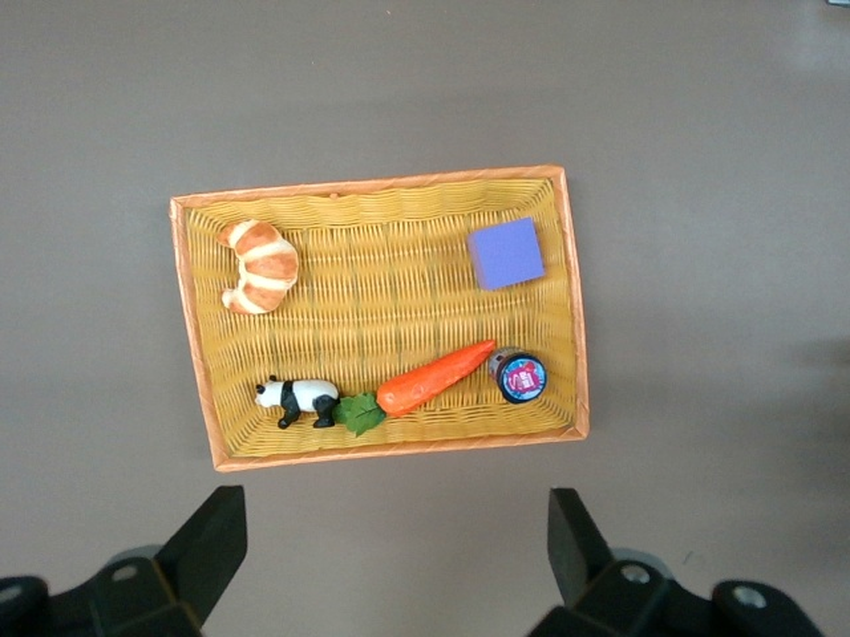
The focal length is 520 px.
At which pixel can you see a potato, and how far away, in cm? potato not found
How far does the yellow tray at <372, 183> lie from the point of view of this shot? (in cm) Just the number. 51.1
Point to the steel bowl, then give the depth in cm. steel bowl not found
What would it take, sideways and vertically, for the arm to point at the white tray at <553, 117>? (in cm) not in the image
